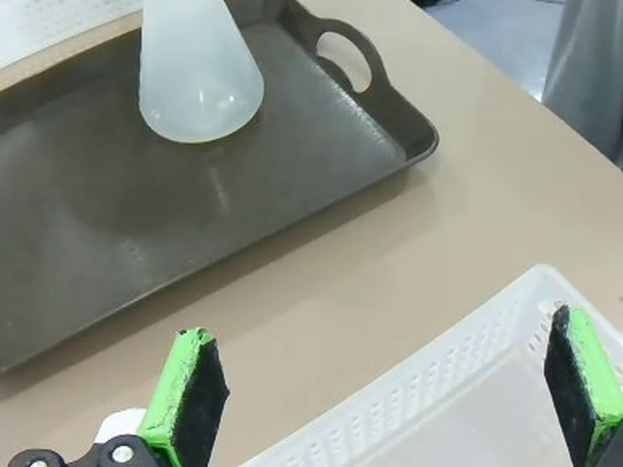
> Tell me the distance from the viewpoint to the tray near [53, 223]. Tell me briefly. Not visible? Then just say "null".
It's roughly 42.5 centimetres from the lens.
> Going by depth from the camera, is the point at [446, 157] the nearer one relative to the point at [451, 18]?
Yes
